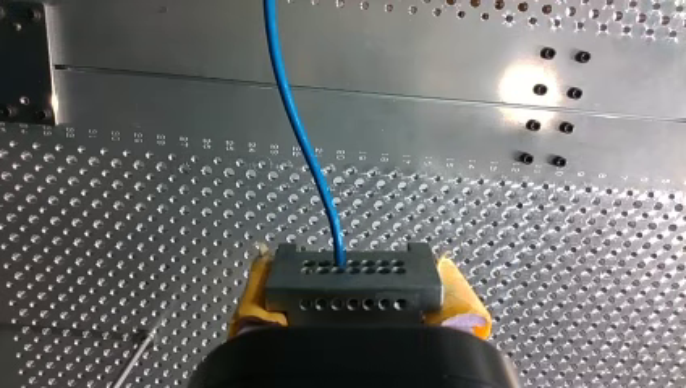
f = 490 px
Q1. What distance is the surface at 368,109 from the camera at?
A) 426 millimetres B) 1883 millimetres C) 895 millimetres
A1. A)

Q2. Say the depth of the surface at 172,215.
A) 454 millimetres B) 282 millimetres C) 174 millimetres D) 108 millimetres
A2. A)

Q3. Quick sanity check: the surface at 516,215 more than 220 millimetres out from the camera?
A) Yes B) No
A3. A)

